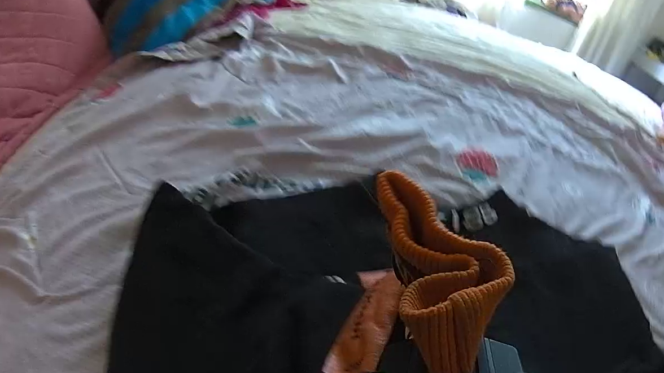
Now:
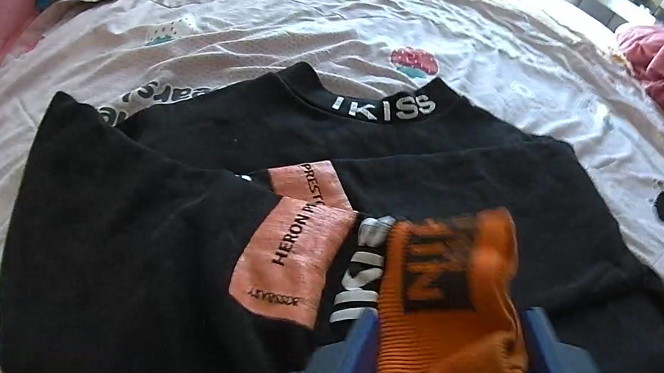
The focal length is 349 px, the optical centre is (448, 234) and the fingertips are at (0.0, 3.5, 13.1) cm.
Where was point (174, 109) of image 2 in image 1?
[268, 205]
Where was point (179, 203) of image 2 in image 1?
[284, 300]
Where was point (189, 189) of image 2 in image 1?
[293, 289]
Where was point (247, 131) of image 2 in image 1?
[337, 235]
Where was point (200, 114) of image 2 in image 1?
[294, 214]
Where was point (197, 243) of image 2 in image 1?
[297, 327]
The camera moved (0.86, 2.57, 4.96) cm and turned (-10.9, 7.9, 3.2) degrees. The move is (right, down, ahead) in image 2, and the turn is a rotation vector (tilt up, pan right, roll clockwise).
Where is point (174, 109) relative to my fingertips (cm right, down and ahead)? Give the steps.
Same point in image 1: (268, 205)
Lens distortion: too large to triangulate
Depth by eye ≈ 17.2 cm
Right of the camera ≈ -18.9 cm
Down from the camera ≈ -8.5 cm
Offset = (right, down, depth) - fingertips = (-18.9, -8.5, 17.2) - (0.0, 3.5, 13.1) = (-18.9, -12.0, 4.1) cm
Would the fingertips close on that exact spot? no
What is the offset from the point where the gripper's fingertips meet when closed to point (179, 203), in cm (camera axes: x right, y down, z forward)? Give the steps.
Same point in image 1: (284, 300)
Lens distortion: too large to triangulate
Depth by eye ≈ 12.9 cm
Right of the camera ≈ -12.9 cm
Down from the camera ≈ -1.4 cm
Offset = (right, down, depth) - fingertips = (-12.9, -1.4, 12.9) - (0.0, 3.5, 13.1) = (-12.9, -4.9, -0.2) cm
Would the fingertips close on that exact spot? no
